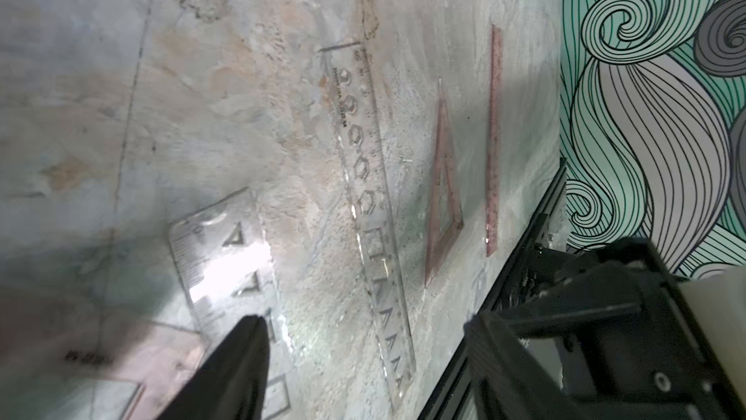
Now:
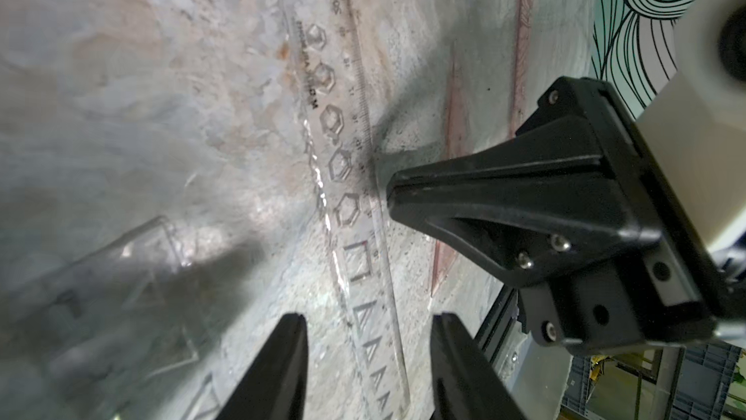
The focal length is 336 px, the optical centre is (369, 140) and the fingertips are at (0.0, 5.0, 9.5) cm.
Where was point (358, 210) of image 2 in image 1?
[374, 204]
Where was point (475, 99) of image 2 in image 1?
[457, 125]
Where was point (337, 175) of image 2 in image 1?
[359, 175]
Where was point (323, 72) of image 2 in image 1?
[350, 101]
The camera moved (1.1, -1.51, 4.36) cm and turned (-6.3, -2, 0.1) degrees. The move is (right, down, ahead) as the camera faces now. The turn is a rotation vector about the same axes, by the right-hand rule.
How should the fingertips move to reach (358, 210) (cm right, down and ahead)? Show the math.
Match in image 1: (374, 204)
Lens distortion: small
With the camera's turn undone = (374, 204) rotated by (6.3, 2, -0.1) degrees = (386, 166)
Disparity in y = 166 - 210 = -44 px
Pixels from centre = 166 - 140 = 26 px
Depth = (focal length * move down - pixels from centre * move ahead) / disparity = (336 * (-1.51) - 26 * 4.36) / (-44) = (-507.36 - 113.36) / (-44) = -620.72 / (-44) = 14.1 cm
Right of the camera = (x - centre x) * depth / focal length = (358 - 369) * 14.1 / 336 = -0.5 cm
Down from the camera = (y - centre y) * depth / focal length = (210 - 140) * 14.1 / 336 = 2.9 cm
From the fingertips = (right, down, depth) - fingertips = (-0.5, 2.9, 14.1) - (0.0, 5.0, 9.5) = (-0.5, -2.1, 4.6) cm
Between the fingers? no
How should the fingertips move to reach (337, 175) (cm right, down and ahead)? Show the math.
Match in image 1: (359, 175)
Lens distortion: small
With the camera's turn undone = (359, 175) rotated by (6.3, 2, -0.1) degrees = (371, 138)
Disparity in y = 138 - 175 = -37 px
Pixels from centre = 138 - 140 = -2 px
Depth = (focal length * move down - pixels from centre * move ahead) / disparity = (336 * (-1.51) - (-2) * 4.36) / (-37) = (-507.36 - (-8.72)) / (-37) = -498.64 / (-37) = 13.5 cm
Right of the camera = (x - centre x) * depth / focal length = (337 - 369) * 13.5 / 336 = -1.3 cm
Down from the camera = (y - centre y) * depth / focal length = (175 - 140) * 13.5 / 336 = 1.4 cm
From the fingertips = (right, down, depth) - fingertips = (-1.3, 1.4, 13.5) - (0.0, 5.0, 9.5) = (-1.3, -3.6, 4.0) cm
Between the fingers? no
